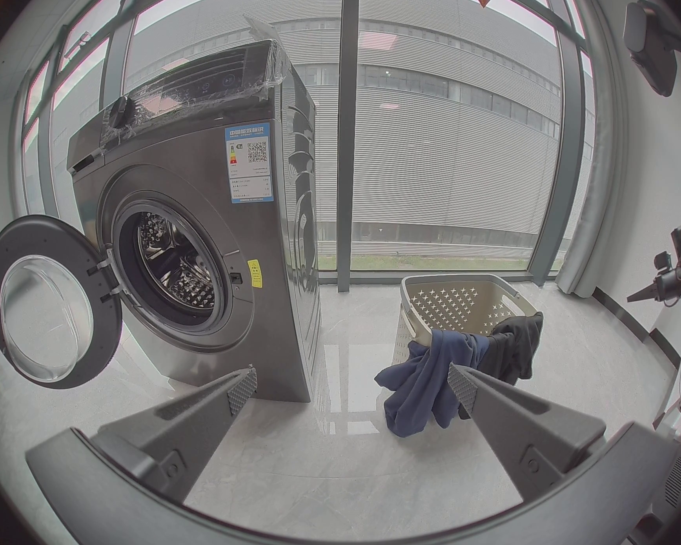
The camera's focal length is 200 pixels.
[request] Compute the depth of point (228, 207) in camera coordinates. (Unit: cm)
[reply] ~28.5 centimetres
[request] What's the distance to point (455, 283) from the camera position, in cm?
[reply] ~61.2 centimetres
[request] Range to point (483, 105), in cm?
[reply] ~76.0 centimetres
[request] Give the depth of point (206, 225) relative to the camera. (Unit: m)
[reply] ~0.306 metres
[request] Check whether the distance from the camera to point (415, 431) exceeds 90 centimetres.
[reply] Nope
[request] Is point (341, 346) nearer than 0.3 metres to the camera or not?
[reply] Nope
